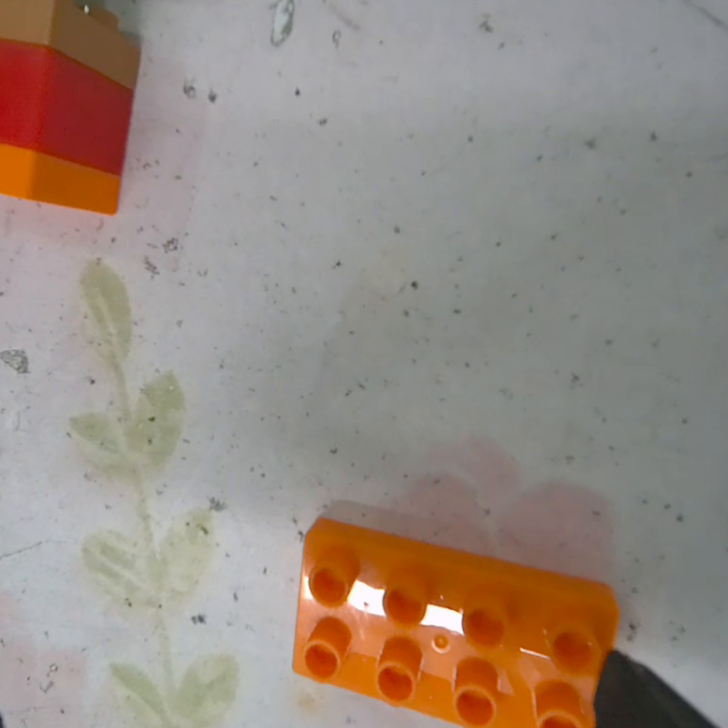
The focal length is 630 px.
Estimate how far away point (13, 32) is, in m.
0.128
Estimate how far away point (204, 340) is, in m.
0.155
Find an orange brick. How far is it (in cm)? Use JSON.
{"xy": [480, 641], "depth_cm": 12.5}
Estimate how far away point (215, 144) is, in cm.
15.0
